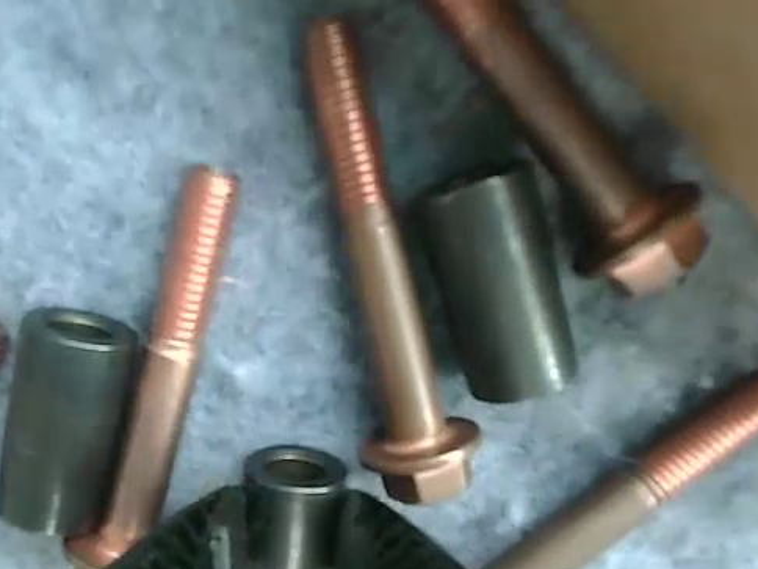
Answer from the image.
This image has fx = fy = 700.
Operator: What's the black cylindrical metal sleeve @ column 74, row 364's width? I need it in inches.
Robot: ~0.7 inches
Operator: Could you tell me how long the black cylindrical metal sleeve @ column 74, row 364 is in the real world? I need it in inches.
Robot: ~1.4 inches
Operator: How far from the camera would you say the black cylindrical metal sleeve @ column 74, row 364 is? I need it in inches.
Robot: ~4.2 inches
